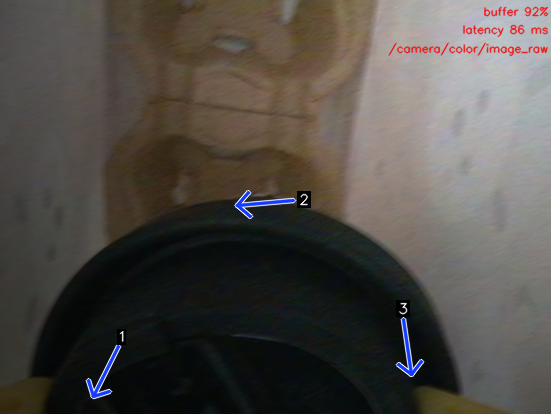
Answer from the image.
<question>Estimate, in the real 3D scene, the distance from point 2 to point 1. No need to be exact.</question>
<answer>~4 cm</answer>
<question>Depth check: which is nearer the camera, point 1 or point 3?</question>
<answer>Point 1</answer>
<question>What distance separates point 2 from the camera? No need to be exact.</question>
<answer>~9 cm</answer>
